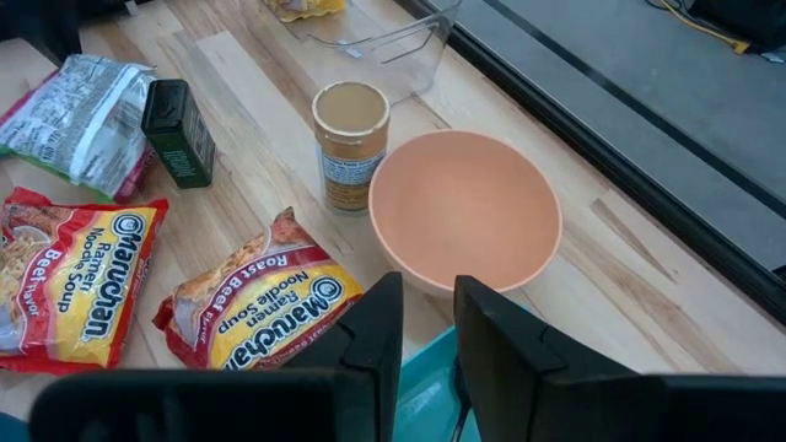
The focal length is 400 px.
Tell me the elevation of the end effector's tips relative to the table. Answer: about 22.2 cm
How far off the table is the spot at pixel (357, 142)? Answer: about 10.5 cm
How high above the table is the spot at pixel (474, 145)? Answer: about 6.7 cm
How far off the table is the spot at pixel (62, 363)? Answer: about 2.8 cm
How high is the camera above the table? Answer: about 32.4 cm
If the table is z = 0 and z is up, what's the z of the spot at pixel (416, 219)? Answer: about 1.6 cm
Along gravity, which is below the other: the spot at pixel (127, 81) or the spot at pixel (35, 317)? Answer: the spot at pixel (35, 317)
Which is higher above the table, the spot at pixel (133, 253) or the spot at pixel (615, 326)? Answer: the spot at pixel (133, 253)
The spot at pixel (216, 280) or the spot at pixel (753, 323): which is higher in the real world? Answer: the spot at pixel (216, 280)
